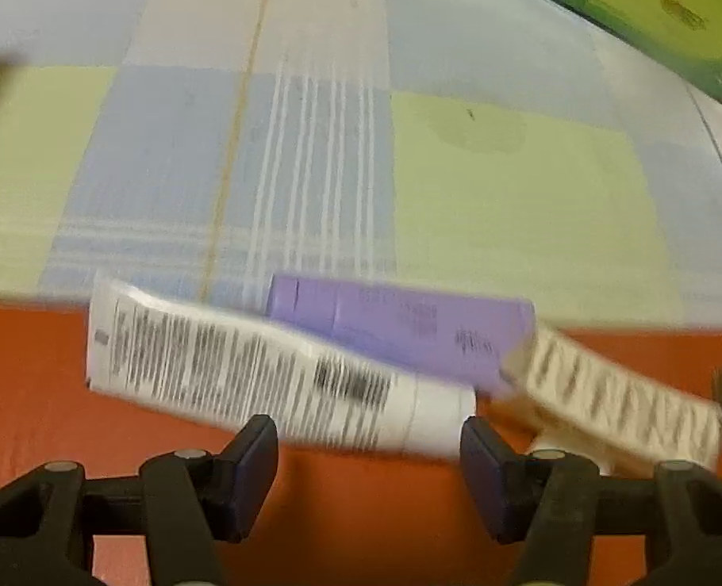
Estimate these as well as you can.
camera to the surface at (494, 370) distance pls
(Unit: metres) 0.225 m
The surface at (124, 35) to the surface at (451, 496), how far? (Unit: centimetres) 29.0 cm
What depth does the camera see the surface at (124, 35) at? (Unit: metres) 0.294 m
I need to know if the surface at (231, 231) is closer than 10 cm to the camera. nope
